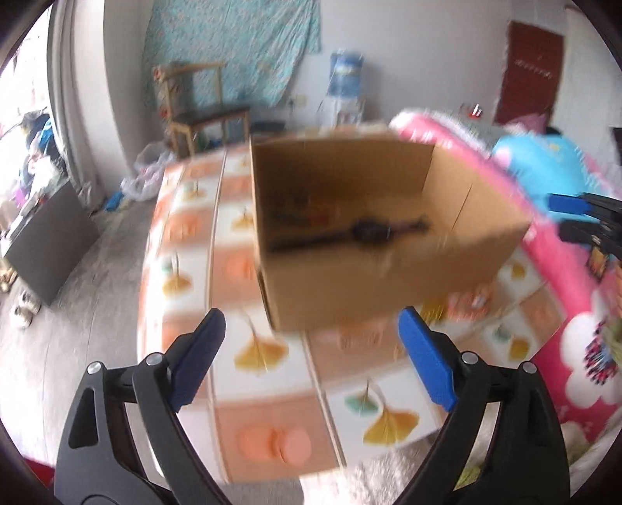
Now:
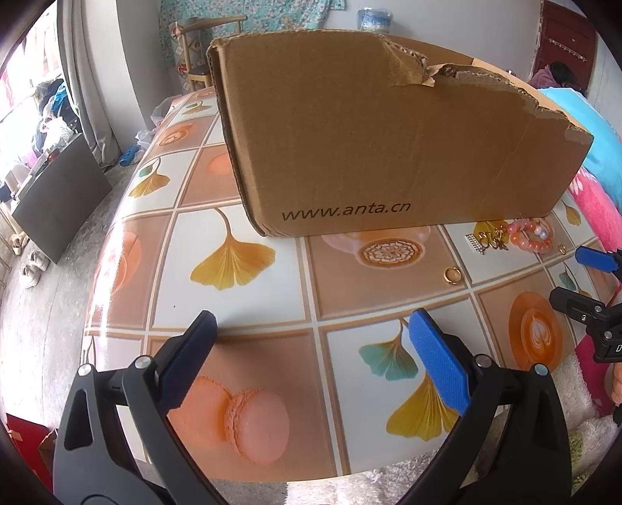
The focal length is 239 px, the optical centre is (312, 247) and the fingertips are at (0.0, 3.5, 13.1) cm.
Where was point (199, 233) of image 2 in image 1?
[231, 332]
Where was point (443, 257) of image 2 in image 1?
[393, 340]
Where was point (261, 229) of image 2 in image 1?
[277, 330]
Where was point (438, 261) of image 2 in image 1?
[390, 343]
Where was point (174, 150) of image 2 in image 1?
[188, 248]
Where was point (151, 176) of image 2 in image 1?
[175, 275]
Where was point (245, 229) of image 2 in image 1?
[265, 329]
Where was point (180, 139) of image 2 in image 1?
[190, 236]
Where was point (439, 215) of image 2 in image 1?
[395, 306]
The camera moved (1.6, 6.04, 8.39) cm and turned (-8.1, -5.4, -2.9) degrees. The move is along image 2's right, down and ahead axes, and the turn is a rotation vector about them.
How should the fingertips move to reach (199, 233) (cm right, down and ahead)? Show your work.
Same point in image 1: (231, 332)
Lens distortion: too large to triangulate
Depth ≈ 15.1 cm
Right of the camera ≈ -7.8 cm
Down from the camera ≈ -0.9 cm
Offset = (right, down, depth) − fingertips = (-7.8, -0.9, 15.1) − (0.0, 3.5, 13.1) = (-7.8, -4.4, 2.0) cm
Between the fingers? no
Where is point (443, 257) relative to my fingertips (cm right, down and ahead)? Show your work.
Same point in image 1: (393, 340)
Lens distortion: too large to triangulate
Depth ≈ 14.0 cm
Right of the camera ≈ 8.6 cm
Down from the camera ≈ 0.7 cm
Offset = (right, down, depth) − fingertips = (8.6, 0.7, 14.0) − (0.0, 3.5, 13.1) = (8.6, -2.8, 0.9) cm
Between the fingers? no
